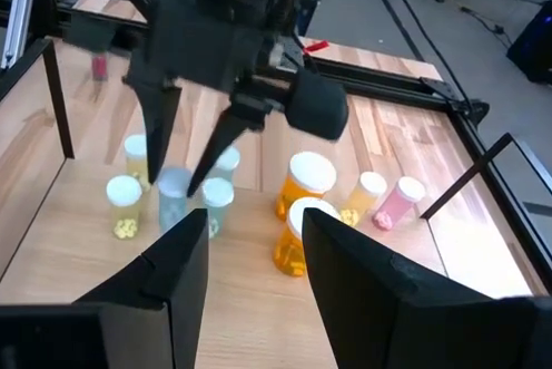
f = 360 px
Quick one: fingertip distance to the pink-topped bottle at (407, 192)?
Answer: 29 centimeters
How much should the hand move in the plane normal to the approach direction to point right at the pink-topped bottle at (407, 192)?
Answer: 16 centimeters to the right, 9 centimeters down
